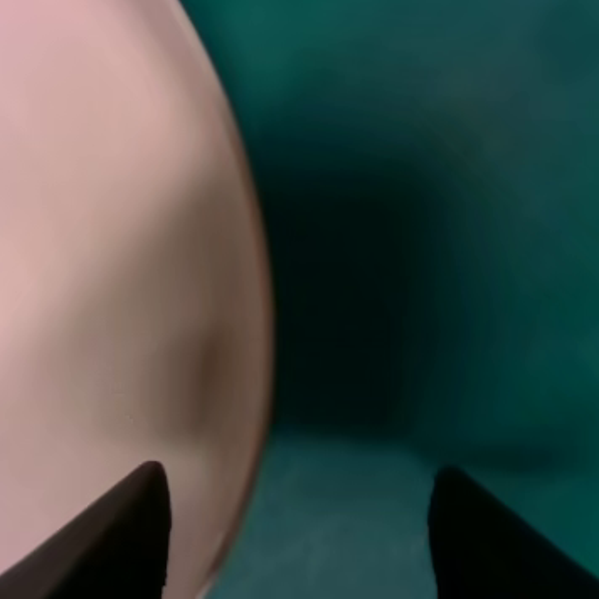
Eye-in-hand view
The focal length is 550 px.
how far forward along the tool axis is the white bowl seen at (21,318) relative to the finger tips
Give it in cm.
2.5cm

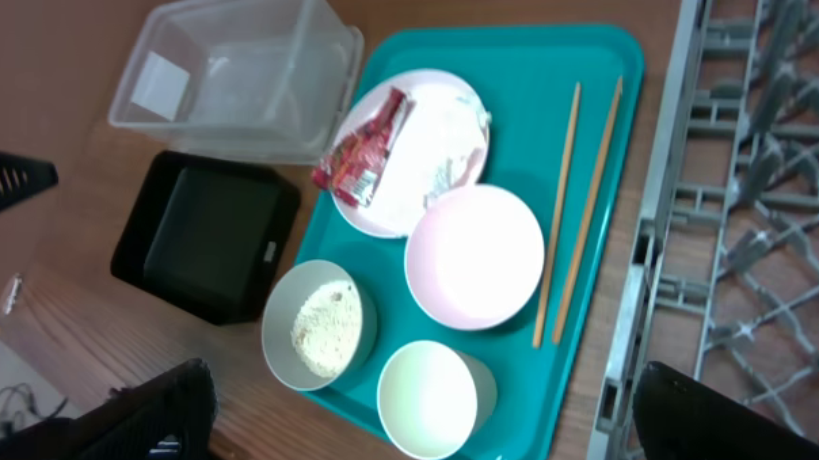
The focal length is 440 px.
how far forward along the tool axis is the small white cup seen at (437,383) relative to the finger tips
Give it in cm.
16.9cm

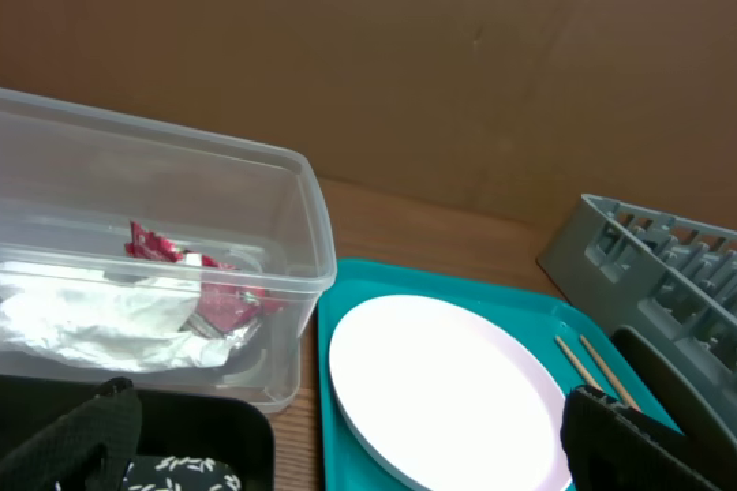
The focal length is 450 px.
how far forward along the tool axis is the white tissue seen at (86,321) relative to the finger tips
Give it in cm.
13.2cm

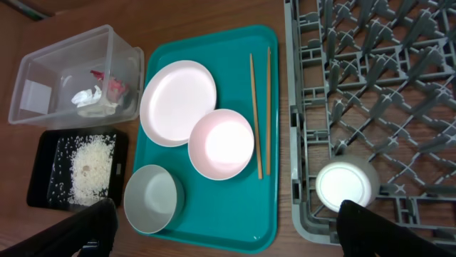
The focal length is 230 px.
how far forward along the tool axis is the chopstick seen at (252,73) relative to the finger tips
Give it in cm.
37.0cm

